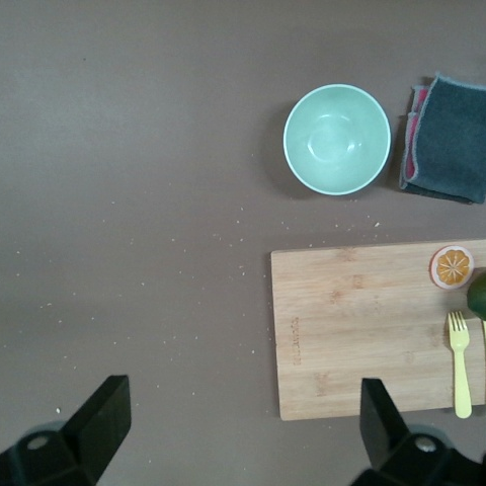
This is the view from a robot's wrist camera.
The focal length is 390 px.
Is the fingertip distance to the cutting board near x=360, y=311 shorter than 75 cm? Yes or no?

yes

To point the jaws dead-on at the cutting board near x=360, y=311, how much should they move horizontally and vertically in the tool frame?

right by 12.7 cm and down by 6.8 cm

